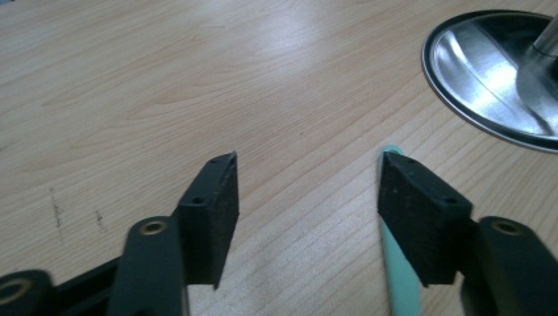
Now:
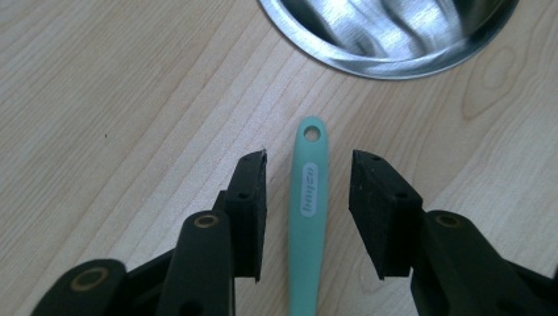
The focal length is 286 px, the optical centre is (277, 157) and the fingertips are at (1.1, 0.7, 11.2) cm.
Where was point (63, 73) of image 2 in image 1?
[283, 91]
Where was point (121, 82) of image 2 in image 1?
[321, 105]
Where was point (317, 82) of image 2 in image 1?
[475, 138]
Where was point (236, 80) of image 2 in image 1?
[408, 123]
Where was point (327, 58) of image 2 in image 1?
[481, 124]
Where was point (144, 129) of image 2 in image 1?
[330, 136]
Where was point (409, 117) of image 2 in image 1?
out of view
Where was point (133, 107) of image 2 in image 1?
[326, 121]
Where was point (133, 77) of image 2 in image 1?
[331, 104]
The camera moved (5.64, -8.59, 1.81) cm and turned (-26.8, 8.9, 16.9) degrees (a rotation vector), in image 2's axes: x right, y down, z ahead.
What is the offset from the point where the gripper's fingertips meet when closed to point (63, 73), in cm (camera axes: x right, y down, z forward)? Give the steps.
Match in image 1: (283, 91)
Lens distortion: small
Corrected for the turn = (283, 91) rotated by (26.8, -8.9, -16.9) degrees = (185, -73)
Shift in y = -73 − 73 = -146 px
Pixels from centre = -73 − 157 = -230 px
Depth = (focal length × move down − pixels from centre × move ahead) / shift = (286 × (-8.59) − (-230) × 1.81) / (-146) = (-2456.74 − (-416.3)) / (-146) = -2040.44 / (-146) = 14.0 cm
Right of the camera ≈ -10.6 cm
Down from the camera ≈ -4.2 cm
From the fingertips = (right, down, depth) − fingertips = (-10.6, -4.2, 14.0) − (1.1, 0.7, 11.2) = (-11.7, -4.9, 2.8) cm
Between the fingers? no
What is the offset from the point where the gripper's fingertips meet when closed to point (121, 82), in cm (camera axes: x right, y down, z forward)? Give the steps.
Match in image 1: (321, 105)
Lens distortion: small
Corrected for the turn = (321, 105) rotated by (26.8, -8.9, -16.9) degrees = (237, -63)
Shift in y = -63 − 82 = -145 px
Pixels from centre = -63 − 157 = -220 px
Depth = (focal length × move down − pixels from centre × move ahead) / shift = (286 × (-8.59) − (-220) × 1.81) / (-145) = (-2456.74 − (-398.2)) / (-145) = -2058.54 / (-145) = 14.2 cm
Right of the camera = (x − centre x) × depth / focal length = (121 − 277) × 14.2 / 286 = -7.7 cm
Down from the camera = (y − centre y) × depth / focal length = (82 − 157) × 14.2 / 286 = -3.7 cm
From the fingertips = (right, down, depth) − fingertips = (-7.7, -3.7, 14.2) − (1.1, 0.7, 11.2) = (-8.8, -4.4, 3.0) cm
Between the fingers? no
